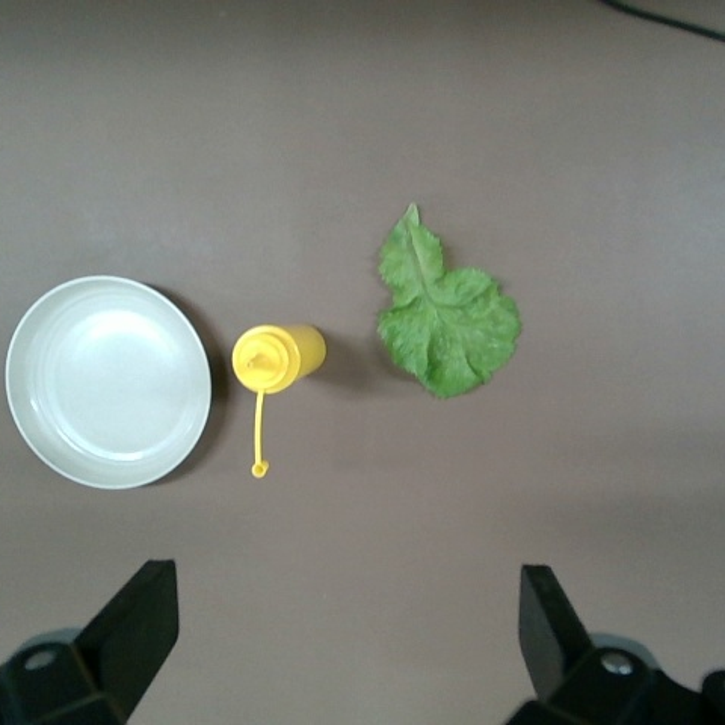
Suppose the yellow bottle at (272, 355) is dragged straight away from the leaf. Which way does it move in the camera's view, right or left?
(A) right
(B) left
Answer: B
Judging by the camera image, is 'the gripper is not to the left of the yellow bottle at (272, 355)' true or false?
(A) true
(B) false
Answer: A
Would an arrow drawn from the gripper pointing away from the leaf aim to the left or right?
(A) left
(B) right
Answer: A
